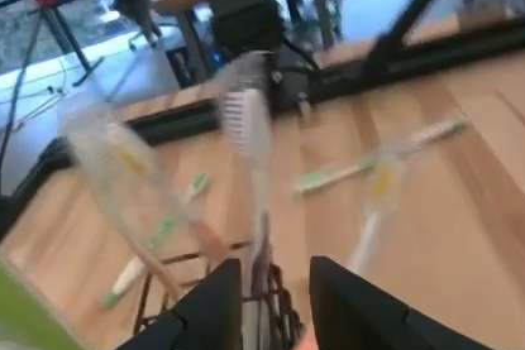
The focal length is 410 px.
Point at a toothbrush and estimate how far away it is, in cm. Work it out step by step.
Pixel: (316, 180)
Edge pixels: (295, 188), (467, 121)
Span in pixels = √((467 − 295)² + (188 − 121)²) = 185 px
True span ≈ 18.8 cm
Distance from the camera = focal length × true span ÷ span in pixels = 410 × 18.8 ÷ 185 = 41.7 cm
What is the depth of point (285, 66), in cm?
55.0
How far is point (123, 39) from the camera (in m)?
4.171
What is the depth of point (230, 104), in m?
0.162
